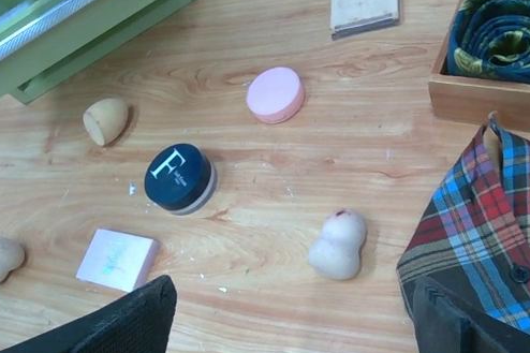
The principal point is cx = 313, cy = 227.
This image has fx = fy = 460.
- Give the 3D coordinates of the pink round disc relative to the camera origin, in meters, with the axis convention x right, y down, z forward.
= -0.035, -0.119, 0.427
